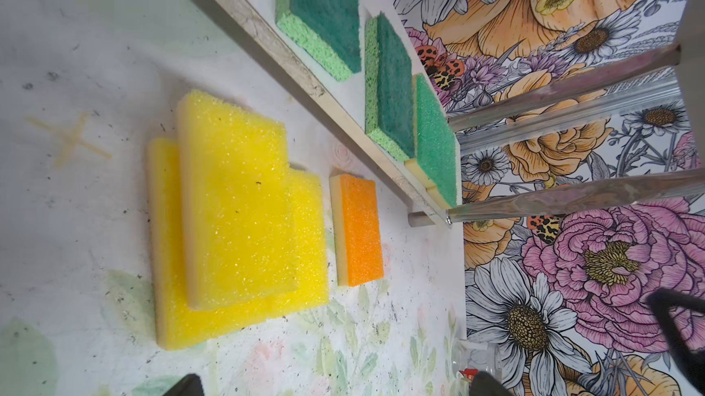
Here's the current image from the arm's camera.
### To drag the yellow sponge at (x=238, y=235) toward the centre of the photo, which way should it be pulled, right or left?
right

### If the yellow sponge at (x=238, y=235) and the orange foam sponge at (x=354, y=201) were both pushed rightward across the camera's view, which of the yellow sponge at (x=238, y=235) or the orange foam sponge at (x=354, y=201) would be in the lead?
the orange foam sponge

### Someone says the orange foam sponge at (x=354, y=201) is nearer to the camera than the yellow sponge at (x=238, y=235). Are they right?
no

